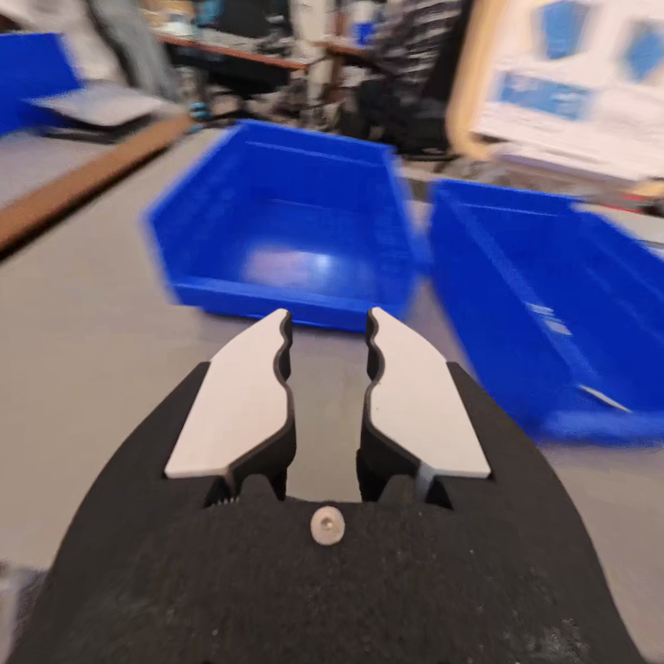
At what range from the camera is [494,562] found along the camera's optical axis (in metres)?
0.045

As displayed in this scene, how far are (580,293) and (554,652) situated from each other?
43.4 cm

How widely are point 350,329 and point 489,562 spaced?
233 mm

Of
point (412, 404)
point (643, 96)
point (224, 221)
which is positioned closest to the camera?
point (412, 404)

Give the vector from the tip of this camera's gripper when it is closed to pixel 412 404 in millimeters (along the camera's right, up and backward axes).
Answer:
(23, -30, 66)

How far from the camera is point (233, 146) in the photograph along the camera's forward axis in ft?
1.142

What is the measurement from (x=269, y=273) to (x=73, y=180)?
0.309 m

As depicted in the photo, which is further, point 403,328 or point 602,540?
point 602,540

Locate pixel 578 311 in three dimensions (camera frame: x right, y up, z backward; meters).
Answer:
(0.310, 0.025, -0.351)

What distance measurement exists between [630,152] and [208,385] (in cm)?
59.3

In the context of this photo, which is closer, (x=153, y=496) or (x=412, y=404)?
(x=153, y=496)

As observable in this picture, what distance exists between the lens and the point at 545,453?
237 mm

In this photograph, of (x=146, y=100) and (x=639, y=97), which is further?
(x=146, y=100)

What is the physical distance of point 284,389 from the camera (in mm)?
83

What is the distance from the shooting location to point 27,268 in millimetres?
286

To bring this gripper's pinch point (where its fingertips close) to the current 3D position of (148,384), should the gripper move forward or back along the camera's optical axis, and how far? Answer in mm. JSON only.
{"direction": "forward", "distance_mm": 83}

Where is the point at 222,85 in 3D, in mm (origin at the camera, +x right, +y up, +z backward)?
(-881, 1980, -2236)

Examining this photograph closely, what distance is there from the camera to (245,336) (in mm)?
105

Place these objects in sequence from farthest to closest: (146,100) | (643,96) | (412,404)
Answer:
(146,100) > (643,96) > (412,404)

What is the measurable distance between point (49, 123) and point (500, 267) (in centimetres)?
69.7

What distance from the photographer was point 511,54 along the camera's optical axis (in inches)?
13.84

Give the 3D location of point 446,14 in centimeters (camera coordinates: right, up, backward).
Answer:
(51.3, 142.6, -124.9)

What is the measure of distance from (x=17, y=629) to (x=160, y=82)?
4.297 ft

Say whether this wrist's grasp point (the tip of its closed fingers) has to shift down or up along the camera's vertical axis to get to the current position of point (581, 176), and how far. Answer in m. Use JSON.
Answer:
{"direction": "up", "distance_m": 0.206}

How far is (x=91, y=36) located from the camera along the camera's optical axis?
0.798 metres

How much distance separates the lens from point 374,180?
40.9 centimetres

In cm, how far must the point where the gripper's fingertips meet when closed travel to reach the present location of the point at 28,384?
24.5
